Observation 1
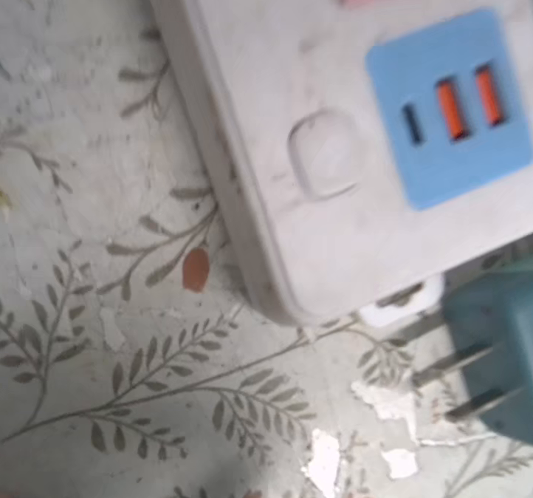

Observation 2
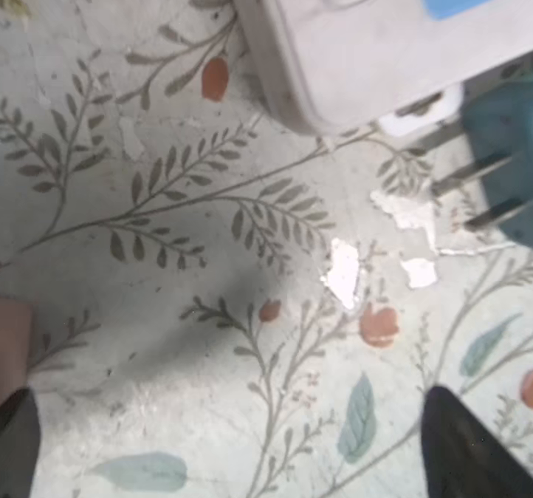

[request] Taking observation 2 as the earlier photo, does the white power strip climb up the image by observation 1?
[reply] no
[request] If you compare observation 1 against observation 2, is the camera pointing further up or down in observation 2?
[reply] down
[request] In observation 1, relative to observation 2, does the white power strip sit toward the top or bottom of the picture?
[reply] bottom
